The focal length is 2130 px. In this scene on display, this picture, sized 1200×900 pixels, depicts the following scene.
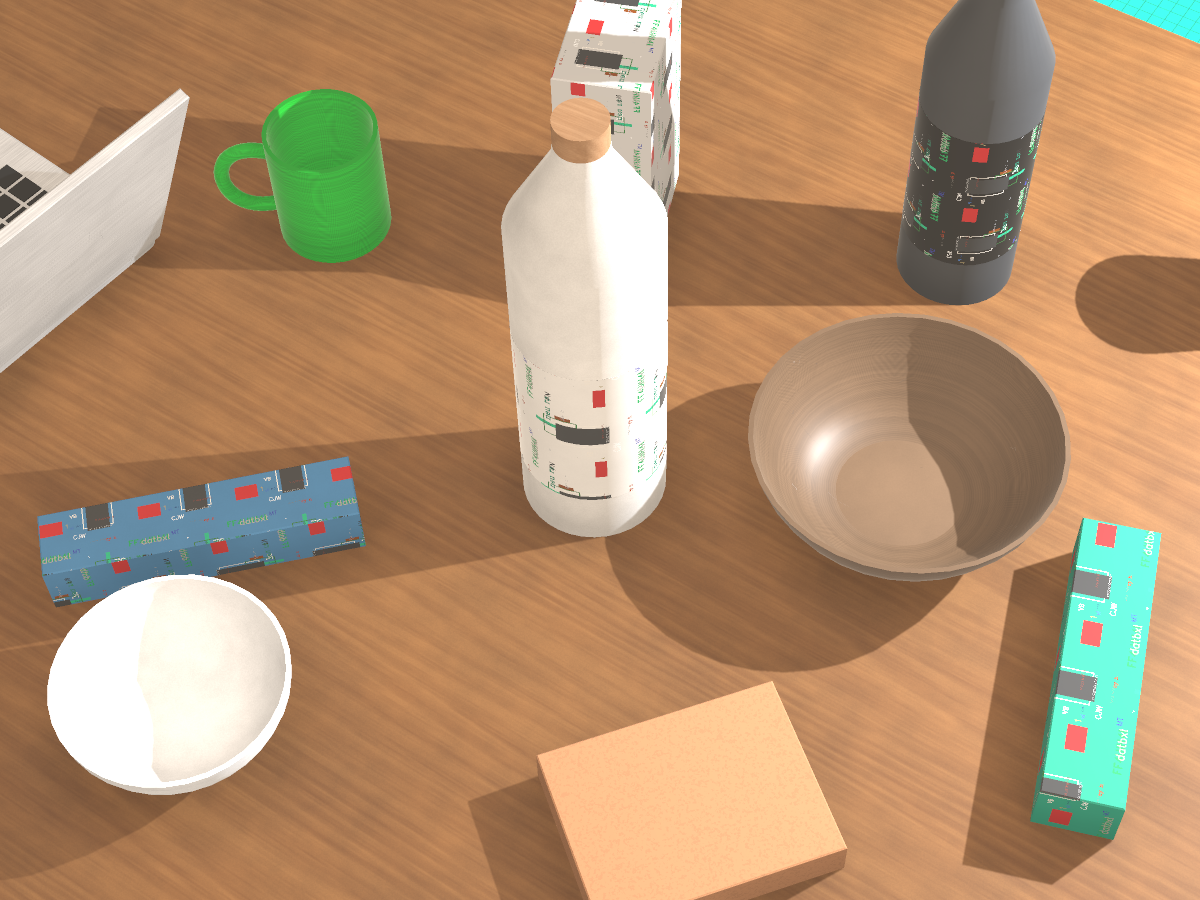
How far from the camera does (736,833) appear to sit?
1.140 metres

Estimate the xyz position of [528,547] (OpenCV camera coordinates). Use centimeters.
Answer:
(-4.3, 5.9, 128.0)

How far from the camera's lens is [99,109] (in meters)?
1.502

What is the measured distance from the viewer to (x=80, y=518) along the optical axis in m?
1.255

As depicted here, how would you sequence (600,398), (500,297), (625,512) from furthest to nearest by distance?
(500,297) > (625,512) > (600,398)

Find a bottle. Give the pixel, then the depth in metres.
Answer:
(588, 329), 1.121 metres

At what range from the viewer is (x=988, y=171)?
4.198 ft

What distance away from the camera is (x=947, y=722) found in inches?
47.45

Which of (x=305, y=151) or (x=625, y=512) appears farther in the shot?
(x=305, y=151)

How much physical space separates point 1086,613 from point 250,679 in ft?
1.566

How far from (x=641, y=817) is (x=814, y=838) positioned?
0.093m

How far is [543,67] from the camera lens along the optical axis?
4.977ft

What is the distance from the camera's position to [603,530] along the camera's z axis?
127.8cm

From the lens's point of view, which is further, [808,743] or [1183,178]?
[1183,178]

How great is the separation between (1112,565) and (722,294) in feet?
1.055

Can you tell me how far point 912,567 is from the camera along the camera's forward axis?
1251 mm

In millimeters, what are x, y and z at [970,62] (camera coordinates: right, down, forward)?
(213, -223, 1224)

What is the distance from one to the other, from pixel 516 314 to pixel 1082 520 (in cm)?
35.8
